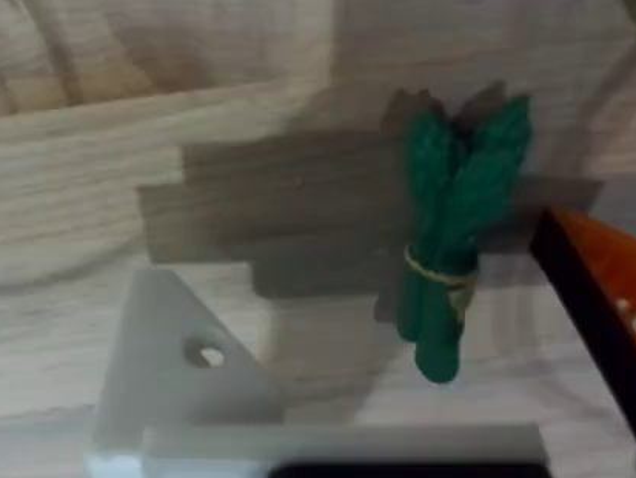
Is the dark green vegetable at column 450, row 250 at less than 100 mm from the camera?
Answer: no
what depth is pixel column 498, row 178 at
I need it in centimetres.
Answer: 18
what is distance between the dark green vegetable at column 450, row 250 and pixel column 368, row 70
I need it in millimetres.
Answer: 65
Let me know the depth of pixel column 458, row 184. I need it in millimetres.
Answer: 179
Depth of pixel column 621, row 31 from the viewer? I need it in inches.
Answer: 6
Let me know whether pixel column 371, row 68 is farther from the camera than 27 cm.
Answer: no
